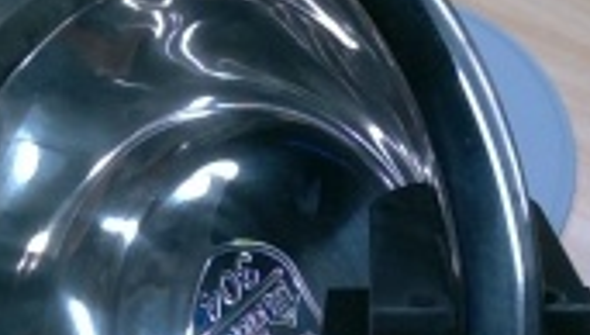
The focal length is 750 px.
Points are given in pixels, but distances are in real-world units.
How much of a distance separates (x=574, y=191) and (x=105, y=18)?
0.617ft

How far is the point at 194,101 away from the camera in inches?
6.48

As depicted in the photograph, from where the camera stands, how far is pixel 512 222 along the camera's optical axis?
0.07m

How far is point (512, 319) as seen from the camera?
0.07m

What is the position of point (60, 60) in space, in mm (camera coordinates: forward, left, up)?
(163, 48, 22)

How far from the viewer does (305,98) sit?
147 mm

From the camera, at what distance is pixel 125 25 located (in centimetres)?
15.5

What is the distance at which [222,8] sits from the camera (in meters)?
0.14

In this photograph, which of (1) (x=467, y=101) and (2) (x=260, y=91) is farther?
(2) (x=260, y=91)

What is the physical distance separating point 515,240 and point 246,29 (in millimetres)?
82

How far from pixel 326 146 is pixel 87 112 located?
0.180 feet

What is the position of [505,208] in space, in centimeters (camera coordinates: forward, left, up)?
(7.3, -2.1, -0.4)

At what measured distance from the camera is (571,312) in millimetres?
76

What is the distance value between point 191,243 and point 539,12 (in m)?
0.22

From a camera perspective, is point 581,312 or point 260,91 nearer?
point 581,312

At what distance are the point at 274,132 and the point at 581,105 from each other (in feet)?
0.60

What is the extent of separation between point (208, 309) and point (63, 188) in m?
0.04

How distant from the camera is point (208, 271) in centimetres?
16.6

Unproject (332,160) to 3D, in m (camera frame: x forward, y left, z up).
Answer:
(0.150, -0.008, 0.001)

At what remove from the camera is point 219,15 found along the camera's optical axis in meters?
0.14
